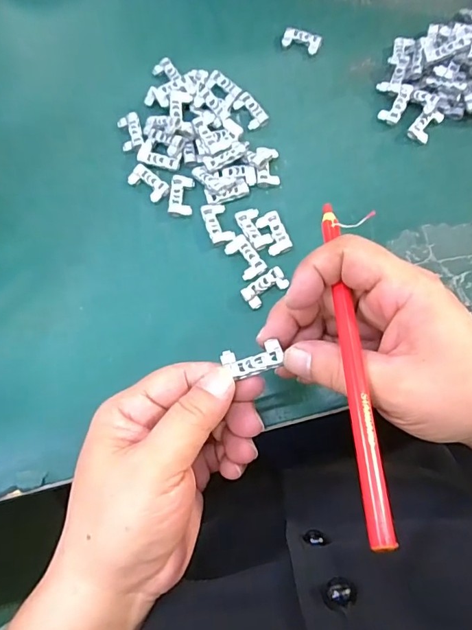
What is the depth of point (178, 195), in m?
0.317
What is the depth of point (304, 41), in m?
0.360
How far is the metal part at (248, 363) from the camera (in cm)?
22.0
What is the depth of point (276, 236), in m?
0.307
